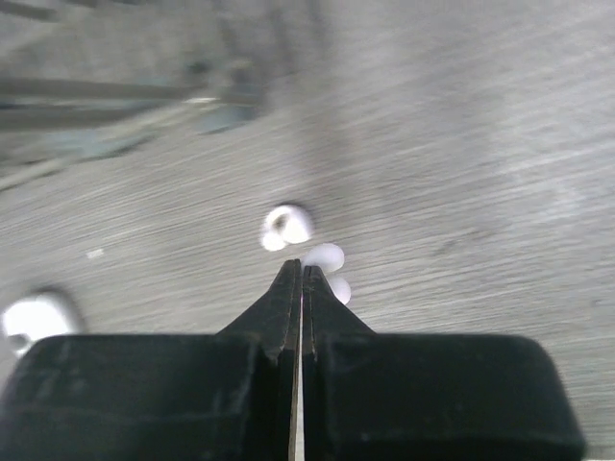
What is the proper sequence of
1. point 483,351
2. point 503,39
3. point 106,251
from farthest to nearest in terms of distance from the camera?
point 106,251, point 503,39, point 483,351

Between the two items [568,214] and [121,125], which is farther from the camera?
[568,214]

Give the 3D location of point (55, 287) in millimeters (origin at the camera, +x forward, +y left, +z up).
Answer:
(268, 183, -41)

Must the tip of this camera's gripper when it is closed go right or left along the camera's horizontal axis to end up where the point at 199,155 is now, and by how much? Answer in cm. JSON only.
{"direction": "left", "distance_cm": 5.8}

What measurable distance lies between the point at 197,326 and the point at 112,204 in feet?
0.31

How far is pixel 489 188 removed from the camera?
0.591ft

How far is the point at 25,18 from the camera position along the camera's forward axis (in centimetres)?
20.4

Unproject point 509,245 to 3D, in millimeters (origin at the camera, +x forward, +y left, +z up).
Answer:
(187, -100, -8)

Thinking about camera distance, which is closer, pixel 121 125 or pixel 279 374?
pixel 279 374

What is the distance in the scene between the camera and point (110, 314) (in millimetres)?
264

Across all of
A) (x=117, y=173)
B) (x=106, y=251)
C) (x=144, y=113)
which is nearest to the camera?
(x=144, y=113)

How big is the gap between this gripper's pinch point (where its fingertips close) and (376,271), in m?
0.07

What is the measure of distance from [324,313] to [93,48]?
0.662 ft

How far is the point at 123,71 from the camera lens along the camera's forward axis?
20.2 centimetres

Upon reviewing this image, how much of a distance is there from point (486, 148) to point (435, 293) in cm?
8.0

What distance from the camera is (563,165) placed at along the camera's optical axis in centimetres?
17.0

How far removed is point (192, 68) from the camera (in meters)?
0.19

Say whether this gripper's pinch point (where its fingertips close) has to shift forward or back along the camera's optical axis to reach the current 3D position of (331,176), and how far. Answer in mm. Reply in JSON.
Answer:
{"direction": "forward", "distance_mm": 46}

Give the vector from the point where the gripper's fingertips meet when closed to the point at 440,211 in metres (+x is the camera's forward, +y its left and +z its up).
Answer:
(0.040, -0.069, 0.027)

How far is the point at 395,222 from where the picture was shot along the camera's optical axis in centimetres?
19.6

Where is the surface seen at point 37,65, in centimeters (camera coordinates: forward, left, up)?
(21.2, 15.4, 9.3)

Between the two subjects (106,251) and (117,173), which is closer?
(117,173)

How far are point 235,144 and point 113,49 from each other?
0.272ft

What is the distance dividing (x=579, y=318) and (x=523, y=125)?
0.10 meters

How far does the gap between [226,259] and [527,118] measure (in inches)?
6.82

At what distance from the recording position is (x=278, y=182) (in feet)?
0.67

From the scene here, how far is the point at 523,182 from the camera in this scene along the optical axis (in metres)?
0.18
